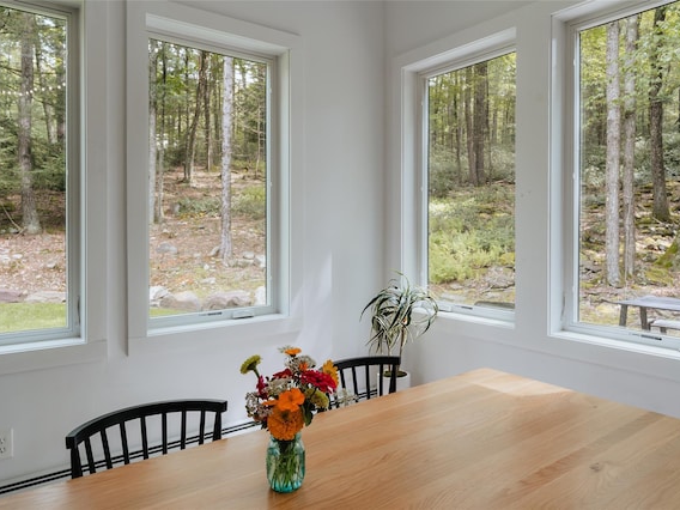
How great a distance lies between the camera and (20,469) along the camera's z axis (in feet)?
6.92

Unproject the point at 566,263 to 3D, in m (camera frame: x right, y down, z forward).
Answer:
(1.15, 0.05, 2.54)

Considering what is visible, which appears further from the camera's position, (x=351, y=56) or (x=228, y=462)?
(x=351, y=56)

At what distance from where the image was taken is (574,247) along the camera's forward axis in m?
2.53

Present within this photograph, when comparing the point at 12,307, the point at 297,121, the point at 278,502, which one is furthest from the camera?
the point at 297,121

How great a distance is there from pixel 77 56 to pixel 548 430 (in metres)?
2.50

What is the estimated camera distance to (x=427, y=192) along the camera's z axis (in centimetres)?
330

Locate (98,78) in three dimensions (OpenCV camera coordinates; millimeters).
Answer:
(-1112, -813, 2256)

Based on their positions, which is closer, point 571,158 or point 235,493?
point 235,493

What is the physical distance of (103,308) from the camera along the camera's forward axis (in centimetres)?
230

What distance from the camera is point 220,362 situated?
8.81 feet

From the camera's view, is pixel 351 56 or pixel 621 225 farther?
pixel 351 56

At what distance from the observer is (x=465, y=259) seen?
3.06m

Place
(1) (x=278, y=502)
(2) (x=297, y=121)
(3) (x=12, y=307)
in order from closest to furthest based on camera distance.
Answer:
(1) (x=278, y=502) → (3) (x=12, y=307) → (2) (x=297, y=121)

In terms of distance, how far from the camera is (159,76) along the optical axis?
2582 millimetres

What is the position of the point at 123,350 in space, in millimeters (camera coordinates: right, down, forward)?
(-1047, 461, 2374)

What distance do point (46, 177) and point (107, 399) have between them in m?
1.08

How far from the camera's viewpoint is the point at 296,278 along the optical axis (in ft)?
9.72

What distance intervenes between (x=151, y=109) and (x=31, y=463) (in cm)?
176

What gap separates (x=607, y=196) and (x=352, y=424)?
1.74 metres

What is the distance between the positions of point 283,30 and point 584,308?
2244mm

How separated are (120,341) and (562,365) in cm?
216

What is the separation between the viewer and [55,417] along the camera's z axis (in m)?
2.19
